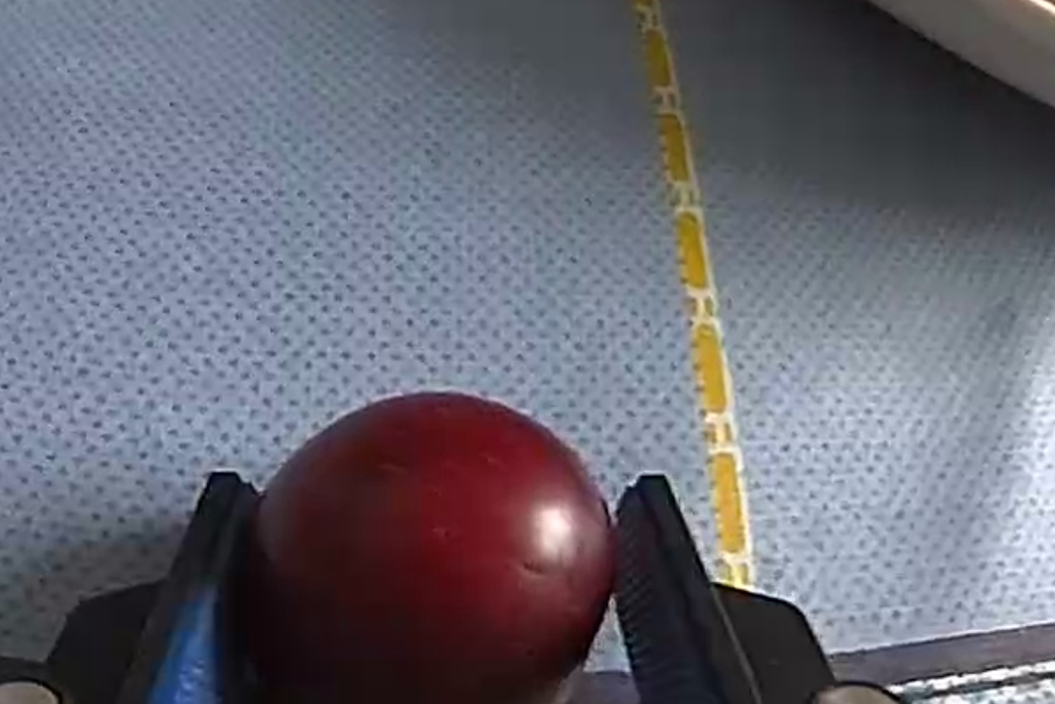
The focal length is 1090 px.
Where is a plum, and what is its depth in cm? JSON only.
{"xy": [432, 579], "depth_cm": 9.4}
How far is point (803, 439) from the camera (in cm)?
14.3
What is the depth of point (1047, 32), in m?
0.151
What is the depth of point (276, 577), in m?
0.099
